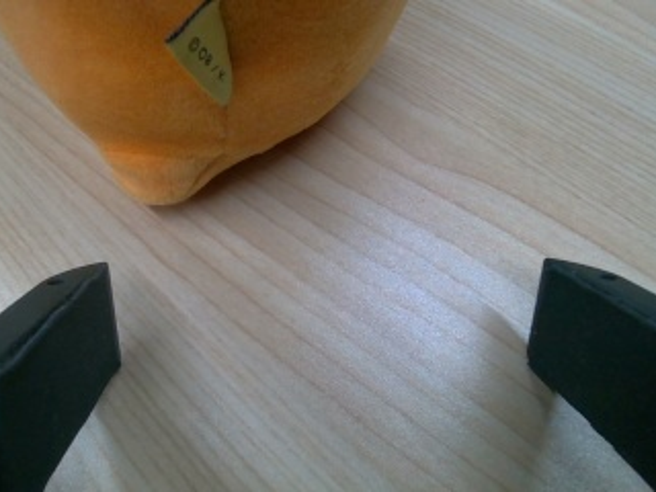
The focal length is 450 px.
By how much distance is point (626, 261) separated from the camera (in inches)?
4.58

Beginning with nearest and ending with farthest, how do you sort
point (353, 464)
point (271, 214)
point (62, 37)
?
1. point (62, 37)
2. point (353, 464)
3. point (271, 214)

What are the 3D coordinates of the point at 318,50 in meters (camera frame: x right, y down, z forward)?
(-0.002, -0.035, 0.081)

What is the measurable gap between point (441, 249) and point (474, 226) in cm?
1.1

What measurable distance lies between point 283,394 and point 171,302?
33 mm

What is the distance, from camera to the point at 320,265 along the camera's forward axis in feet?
0.352

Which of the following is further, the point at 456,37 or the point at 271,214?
the point at 456,37

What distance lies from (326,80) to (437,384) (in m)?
0.067

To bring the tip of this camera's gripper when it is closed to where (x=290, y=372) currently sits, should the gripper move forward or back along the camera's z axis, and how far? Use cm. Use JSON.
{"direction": "back", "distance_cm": 1.8}

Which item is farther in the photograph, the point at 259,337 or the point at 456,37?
the point at 456,37

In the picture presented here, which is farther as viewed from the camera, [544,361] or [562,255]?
[562,255]

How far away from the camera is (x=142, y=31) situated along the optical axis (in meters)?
0.065

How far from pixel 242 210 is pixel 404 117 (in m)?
0.055

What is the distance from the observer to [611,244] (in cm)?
11.8

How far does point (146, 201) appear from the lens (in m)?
0.102

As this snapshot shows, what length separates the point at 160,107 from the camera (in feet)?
0.255

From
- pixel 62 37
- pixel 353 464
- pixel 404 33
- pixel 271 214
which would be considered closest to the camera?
pixel 62 37

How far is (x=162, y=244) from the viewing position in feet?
0.346

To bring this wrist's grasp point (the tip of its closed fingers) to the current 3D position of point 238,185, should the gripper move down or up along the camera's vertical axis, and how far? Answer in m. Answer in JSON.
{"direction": "up", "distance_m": 0.022}

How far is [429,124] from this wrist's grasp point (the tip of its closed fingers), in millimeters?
55

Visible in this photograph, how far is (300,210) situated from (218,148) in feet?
0.096

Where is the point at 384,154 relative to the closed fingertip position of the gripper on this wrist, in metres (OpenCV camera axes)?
(0.018, -0.032, 0.012)

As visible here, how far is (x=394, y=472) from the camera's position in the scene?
8.9 cm

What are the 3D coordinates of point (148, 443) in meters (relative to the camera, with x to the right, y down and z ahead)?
(-0.036, 0.040, 0.086)

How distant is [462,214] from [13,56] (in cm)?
14.2

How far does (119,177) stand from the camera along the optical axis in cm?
9.8

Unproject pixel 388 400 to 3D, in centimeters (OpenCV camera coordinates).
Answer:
(1.2, 3.2, 9.5)
